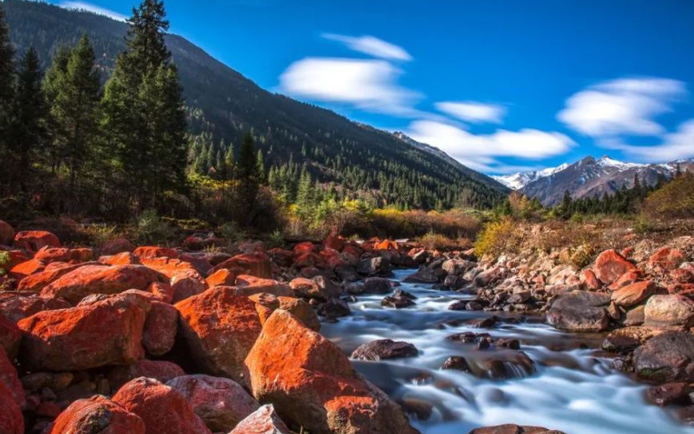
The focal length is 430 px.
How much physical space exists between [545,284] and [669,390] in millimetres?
7593

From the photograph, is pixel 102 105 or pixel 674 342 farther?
pixel 102 105

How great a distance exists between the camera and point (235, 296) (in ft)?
18.7

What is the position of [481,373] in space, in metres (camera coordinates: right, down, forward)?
(2.50, 2.93, 8.06)

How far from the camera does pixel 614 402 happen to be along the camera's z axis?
7.31 metres

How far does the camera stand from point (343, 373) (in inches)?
169

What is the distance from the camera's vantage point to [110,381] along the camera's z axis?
427cm

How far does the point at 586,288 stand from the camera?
1235cm

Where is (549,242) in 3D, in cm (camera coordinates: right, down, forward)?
(733, 94, 1575)

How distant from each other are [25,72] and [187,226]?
48.6ft

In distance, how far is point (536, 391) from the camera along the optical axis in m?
7.58

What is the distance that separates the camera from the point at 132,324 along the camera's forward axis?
14.4 ft

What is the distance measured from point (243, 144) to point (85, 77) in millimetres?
10559

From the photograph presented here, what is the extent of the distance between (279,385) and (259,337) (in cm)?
77

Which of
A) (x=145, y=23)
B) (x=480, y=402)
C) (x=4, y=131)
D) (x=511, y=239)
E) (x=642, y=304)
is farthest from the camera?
(x=145, y=23)

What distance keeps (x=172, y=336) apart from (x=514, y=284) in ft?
41.6

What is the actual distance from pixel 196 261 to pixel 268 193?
19.6 metres

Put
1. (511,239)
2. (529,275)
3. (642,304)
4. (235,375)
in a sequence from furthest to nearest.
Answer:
1. (511,239)
2. (529,275)
3. (642,304)
4. (235,375)

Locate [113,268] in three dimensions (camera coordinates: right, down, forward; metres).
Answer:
(-3.55, 0.79, 6.37)

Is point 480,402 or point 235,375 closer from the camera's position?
point 235,375

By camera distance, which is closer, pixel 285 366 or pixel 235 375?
pixel 285 366

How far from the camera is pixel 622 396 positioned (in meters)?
7.44

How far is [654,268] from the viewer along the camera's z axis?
450 inches
